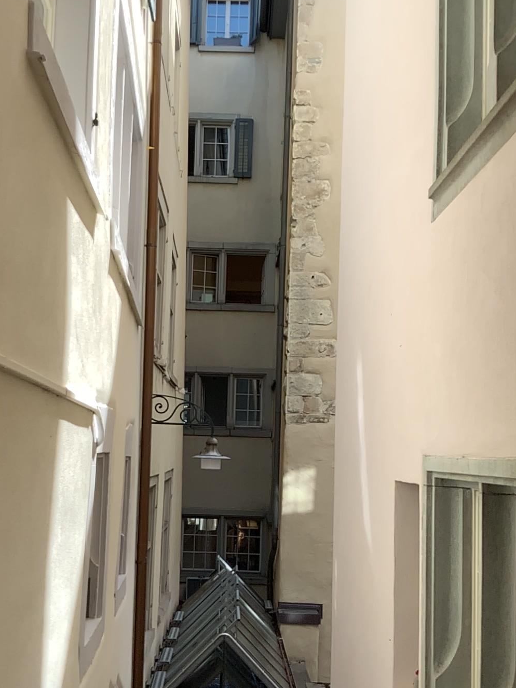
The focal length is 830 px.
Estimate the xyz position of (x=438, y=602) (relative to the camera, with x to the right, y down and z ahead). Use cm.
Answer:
(84, 120, 383)

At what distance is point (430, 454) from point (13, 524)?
2.18 metres

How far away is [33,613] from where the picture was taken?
2.77 m

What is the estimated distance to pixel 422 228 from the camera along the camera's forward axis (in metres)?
4.33

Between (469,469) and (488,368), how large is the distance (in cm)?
42

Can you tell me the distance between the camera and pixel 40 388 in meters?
2.69

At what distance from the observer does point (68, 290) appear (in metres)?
3.12

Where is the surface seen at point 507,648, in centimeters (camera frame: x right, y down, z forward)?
(94, 114, 308)

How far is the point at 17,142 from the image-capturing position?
2.34 m

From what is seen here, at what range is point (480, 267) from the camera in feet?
10.9

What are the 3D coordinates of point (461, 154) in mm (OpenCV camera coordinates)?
(850, -790, 3551)

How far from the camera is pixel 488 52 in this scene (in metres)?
3.50

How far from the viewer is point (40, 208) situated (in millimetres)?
2686

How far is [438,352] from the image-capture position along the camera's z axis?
391 cm
